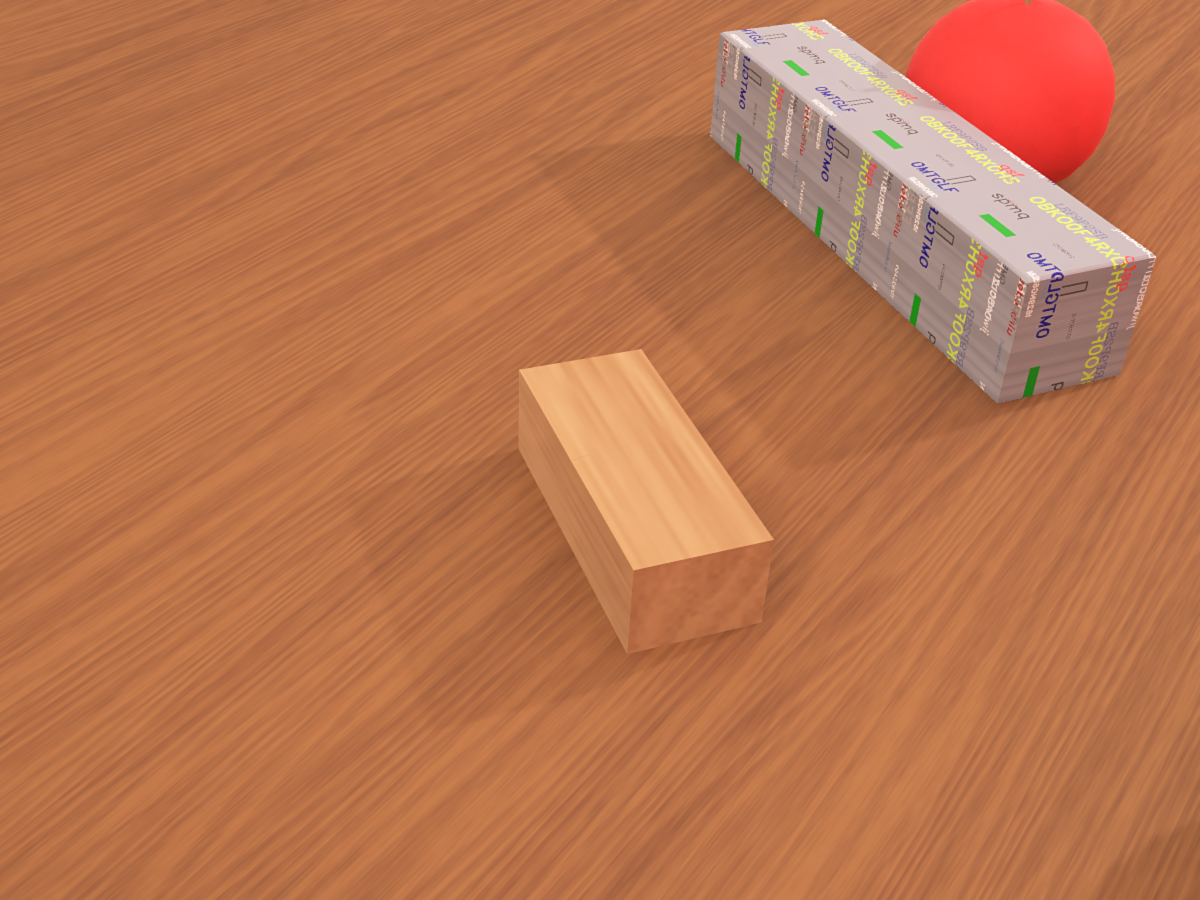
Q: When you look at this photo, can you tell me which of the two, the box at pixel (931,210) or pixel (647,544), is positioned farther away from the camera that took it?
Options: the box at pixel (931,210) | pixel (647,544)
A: the box at pixel (931,210)
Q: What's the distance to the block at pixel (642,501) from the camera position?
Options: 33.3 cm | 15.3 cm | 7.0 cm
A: 33.3 cm
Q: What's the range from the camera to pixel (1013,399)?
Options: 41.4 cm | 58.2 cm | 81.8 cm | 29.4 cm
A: 41.4 cm
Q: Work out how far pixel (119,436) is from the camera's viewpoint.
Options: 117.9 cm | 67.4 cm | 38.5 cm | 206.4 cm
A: 38.5 cm
